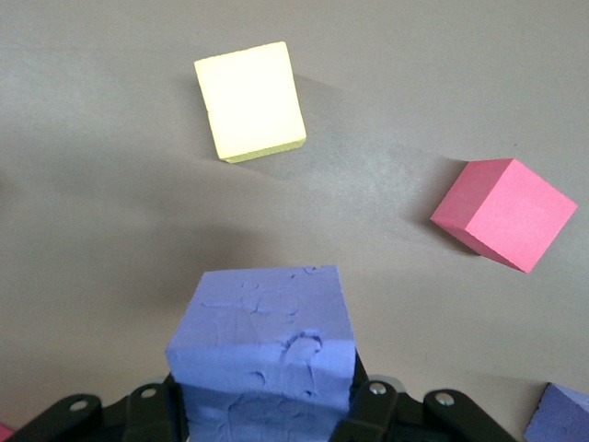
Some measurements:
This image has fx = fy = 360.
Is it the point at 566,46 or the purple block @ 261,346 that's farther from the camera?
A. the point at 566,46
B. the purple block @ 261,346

A

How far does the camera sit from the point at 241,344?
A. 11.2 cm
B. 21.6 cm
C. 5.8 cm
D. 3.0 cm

A

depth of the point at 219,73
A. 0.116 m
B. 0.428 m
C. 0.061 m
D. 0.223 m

D

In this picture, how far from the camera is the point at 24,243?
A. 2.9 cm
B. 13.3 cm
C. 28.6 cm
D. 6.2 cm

C

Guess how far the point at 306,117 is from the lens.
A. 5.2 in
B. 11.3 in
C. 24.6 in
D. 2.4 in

B

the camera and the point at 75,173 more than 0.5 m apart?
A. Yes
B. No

B

